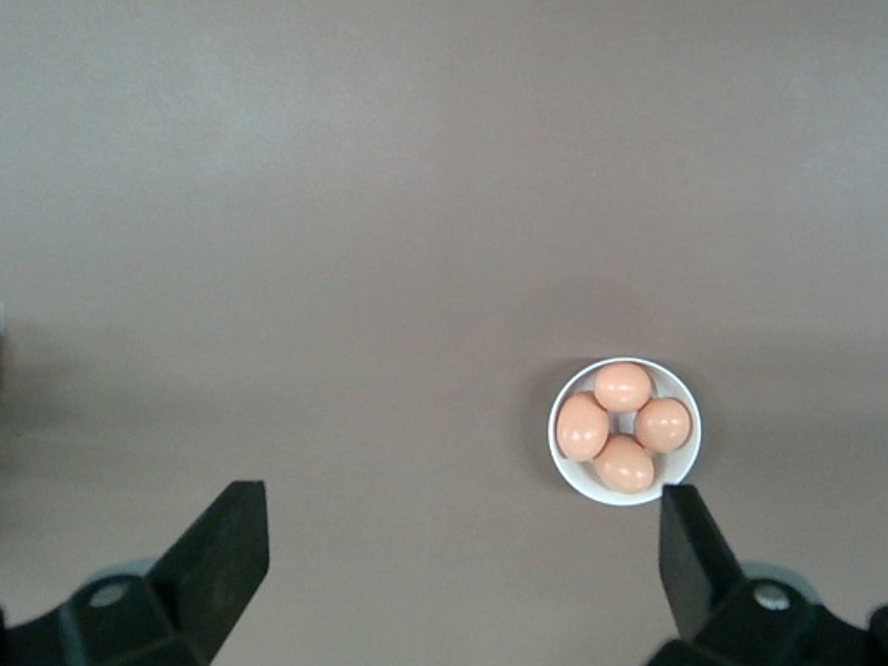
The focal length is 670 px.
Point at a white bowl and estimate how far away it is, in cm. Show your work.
Pixel: (673, 463)
Endpoints: (548, 431), (699, 431)
Span in the image = 699 - 548 = 151 px
Real span: about 11.9 cm
Distance from the camera = focal length * real span / span in the image = 670 * 11.9 / 151 = 52.8 cm
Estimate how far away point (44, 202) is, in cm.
56.7
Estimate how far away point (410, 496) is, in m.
0.58
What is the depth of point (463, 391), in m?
0.57
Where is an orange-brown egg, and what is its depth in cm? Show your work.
Pixel: (581, 420)
Endpoints: (582, 394), (582, 460)
Span in the image = 460 - 394 = 66 px
Real span: about 5.0 cm
Distance from the camera = focal length * real span / span in the image = 670 * 5.0 / 66 = 50.8 cm
